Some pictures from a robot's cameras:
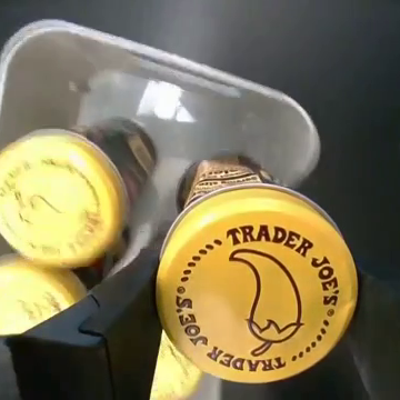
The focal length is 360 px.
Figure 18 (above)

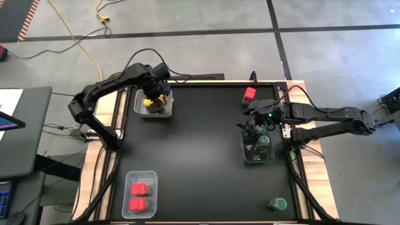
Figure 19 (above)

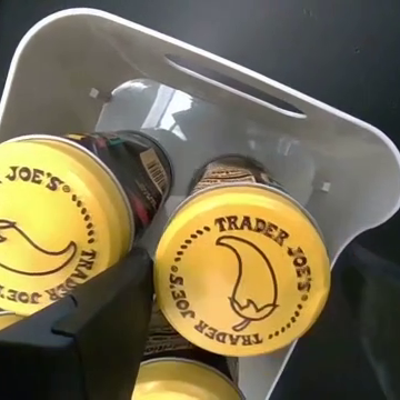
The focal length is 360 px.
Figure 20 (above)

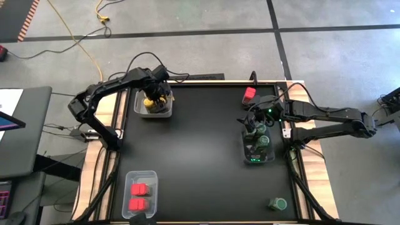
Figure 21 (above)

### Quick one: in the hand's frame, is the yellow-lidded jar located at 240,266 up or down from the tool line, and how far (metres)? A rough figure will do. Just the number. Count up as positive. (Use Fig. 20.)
0.01

